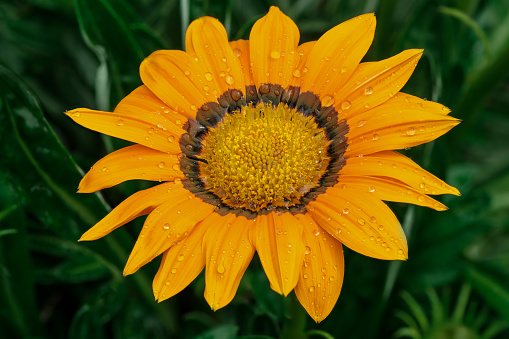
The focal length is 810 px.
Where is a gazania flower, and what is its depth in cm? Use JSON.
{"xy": [266, 157], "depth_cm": 17.2}
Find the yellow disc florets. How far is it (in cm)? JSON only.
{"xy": [264, 157], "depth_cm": 17.2}
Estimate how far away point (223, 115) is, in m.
0.177
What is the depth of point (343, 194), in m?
0.155
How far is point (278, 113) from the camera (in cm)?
18.2
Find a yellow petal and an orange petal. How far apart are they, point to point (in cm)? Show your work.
Yellow petal: at (397, 172), depth ≈ 15.3 cm
Orange petal: at (135, 121), depth ≈ 16.3 cm
Difference across the image ≈ 5.2 cm
Depth difference = 16.3 - 15.3 = 1.0 cm
Straight-line distance = sqrt(difference across the image^2 + depth difference^2) = sqrt(5.2^2 + 1.0^2) = 5.3 cm
